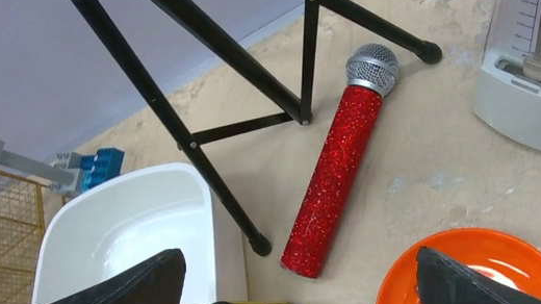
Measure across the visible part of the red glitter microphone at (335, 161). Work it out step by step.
Physical span: about 22.3 cm
Endpoints: (292, 271), (382, 45)
Span in pixels = sqrt((382 - 292)^2 + (271 - 45)^2) = 243 px
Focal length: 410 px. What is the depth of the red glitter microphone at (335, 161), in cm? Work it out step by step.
Distance from the camera = focal length * physical span / span in pixels = 410 * 22.3 / 243 = 37.6 cm
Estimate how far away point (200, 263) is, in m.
0.472
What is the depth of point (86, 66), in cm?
55.7
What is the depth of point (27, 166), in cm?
51.1
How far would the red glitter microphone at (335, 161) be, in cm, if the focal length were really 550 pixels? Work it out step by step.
Distance from the camera = focal length * physical span / span in pixels = 550 * 22.3 / 243 = 50.5 cm
